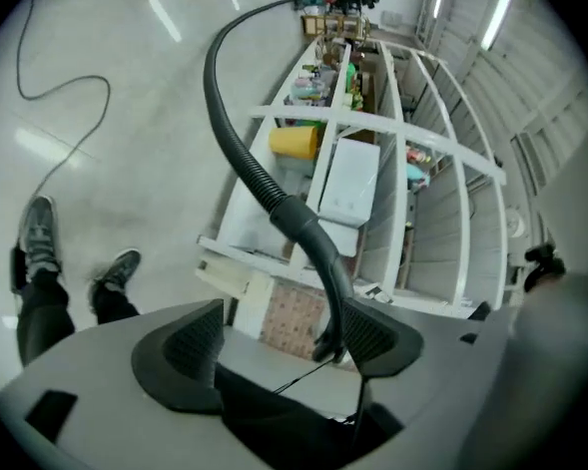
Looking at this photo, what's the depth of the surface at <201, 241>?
0.78 metres.
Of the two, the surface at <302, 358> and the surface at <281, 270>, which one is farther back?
The surface at <302, 358>.
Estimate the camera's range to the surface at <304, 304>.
1.29 metres.
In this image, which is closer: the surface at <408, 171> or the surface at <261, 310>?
The surface at <408, 171>.
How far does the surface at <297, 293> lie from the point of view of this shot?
1.31 metres.
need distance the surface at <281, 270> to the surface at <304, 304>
0.77 metres.
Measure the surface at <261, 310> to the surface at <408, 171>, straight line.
1.54 metres.
